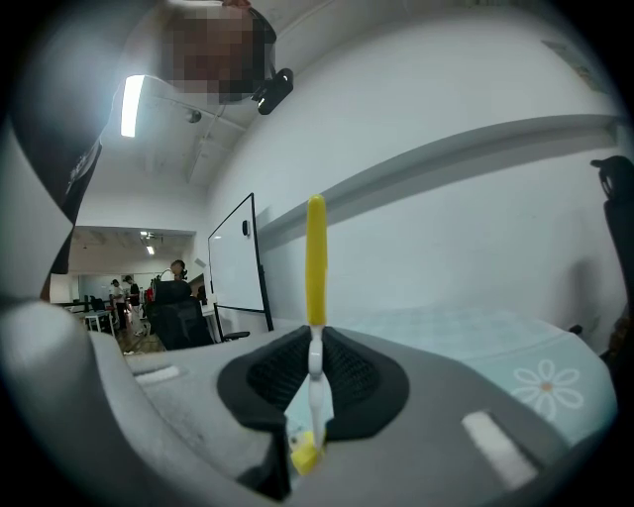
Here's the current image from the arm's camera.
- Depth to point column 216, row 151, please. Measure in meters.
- The depth is 2.097 meters.
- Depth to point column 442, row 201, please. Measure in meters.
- The depth is 0.688 meters.
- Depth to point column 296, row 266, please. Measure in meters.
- The depth is 1.345 meters.
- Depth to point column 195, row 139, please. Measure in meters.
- The depth is 1.780 meters.
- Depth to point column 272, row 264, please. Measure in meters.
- The depth is 1.559 meters.
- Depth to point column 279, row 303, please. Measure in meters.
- The depth is 1.491 meters.
